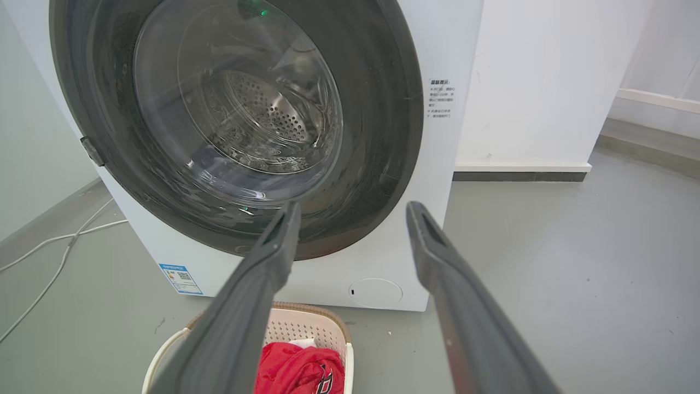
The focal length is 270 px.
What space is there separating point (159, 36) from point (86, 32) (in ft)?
0.27

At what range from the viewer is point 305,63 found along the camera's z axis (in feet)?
1.17

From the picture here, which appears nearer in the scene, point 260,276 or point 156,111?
point 260,276

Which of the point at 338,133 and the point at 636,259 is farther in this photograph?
the point at 636,259

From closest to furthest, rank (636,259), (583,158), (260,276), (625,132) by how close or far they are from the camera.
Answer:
(260,276) < (636,259) < (583,158) < (625,132)

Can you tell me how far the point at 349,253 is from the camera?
20.49 inches

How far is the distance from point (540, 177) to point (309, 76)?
1042 millimetres

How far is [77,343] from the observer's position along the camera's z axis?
2.060ft

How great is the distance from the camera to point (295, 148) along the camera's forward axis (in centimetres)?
45.2

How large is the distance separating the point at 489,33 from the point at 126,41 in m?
0.86

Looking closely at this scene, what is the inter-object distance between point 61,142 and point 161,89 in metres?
1.00

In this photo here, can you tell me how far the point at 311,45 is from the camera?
1.062ft

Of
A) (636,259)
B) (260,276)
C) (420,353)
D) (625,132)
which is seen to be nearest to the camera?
(260,276)

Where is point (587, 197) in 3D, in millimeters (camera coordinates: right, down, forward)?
(874, 15, 943)

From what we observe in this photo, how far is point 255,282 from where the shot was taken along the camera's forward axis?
2.99 inches

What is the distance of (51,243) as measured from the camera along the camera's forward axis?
93.7cm

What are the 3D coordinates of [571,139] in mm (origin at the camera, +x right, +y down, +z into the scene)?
(796, -189, 923)

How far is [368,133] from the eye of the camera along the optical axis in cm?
33.8

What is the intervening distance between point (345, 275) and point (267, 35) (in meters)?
0.45

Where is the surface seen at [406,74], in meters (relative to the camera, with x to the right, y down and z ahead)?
(0.061, -0.123, 0.277)

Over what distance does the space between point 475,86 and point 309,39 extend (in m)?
0.72

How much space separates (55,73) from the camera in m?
0.36

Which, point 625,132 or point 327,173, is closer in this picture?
point 327,173
